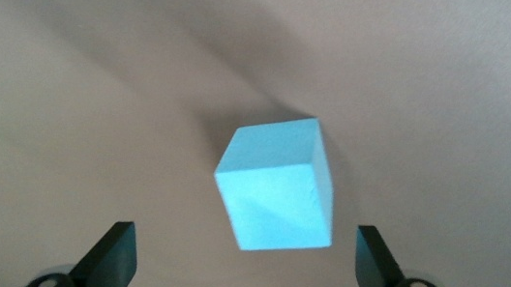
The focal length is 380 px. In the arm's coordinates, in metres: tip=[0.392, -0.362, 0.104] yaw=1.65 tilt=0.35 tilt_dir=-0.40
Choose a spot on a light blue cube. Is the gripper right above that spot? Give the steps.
Light blue cube: at (277, 186)
Going straight down, the gripper lands at: (267, 174)
Error right in the image ~ 0.005 m
Error up in the image ~ -0.007 m
Image right, in the arm's axes = (cos(yaw), sin(yaw)) = (cos(1.65), sin(1.65)) = (-0.079, 0.997)
Image up, in the arm's axes = (-sin(yaw), cos(yaw)) = (-0.997, -0.079)
Move = error right * image right + error up * image up = 0.005 * (-0.079, 0.997) + (-0.007) * (-0.997, -0.079) = (0.007, 0.006) m
New position = tip + move = (0.392, -0.362) + (0.007, 0.006) = (0.399, -0.356) m
Length of the move = sqrt(0.007**2 + 0.006**2) = 0.009 m
Lined up (within 0.02 m)? 0.009 < 0.02, so yes
